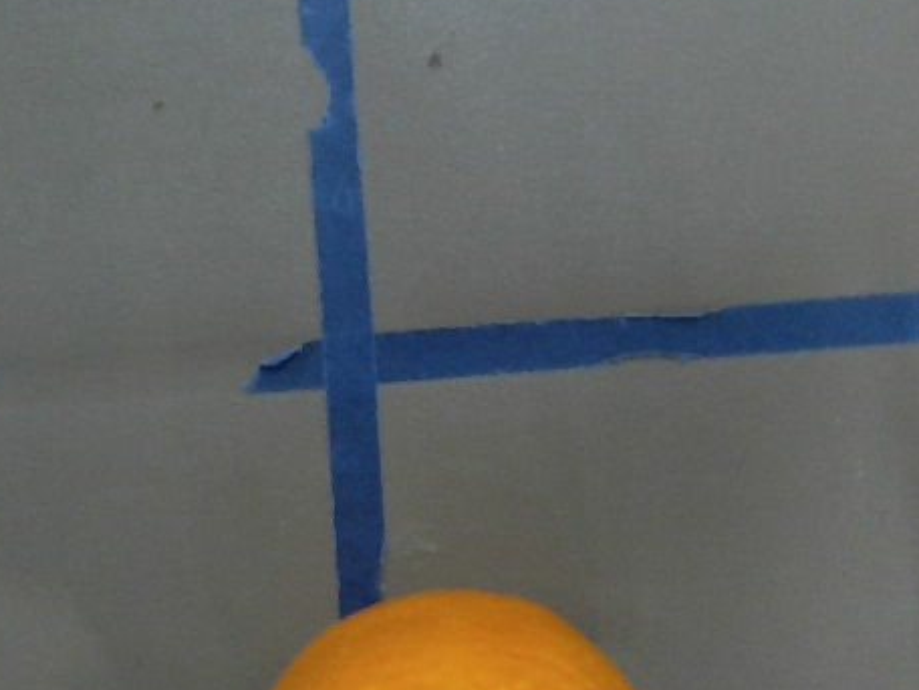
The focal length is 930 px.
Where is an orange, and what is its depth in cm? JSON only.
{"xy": [454, 672], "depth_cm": 13.6}
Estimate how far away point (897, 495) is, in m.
0.18
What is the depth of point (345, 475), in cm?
17.8
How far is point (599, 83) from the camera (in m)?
0.18
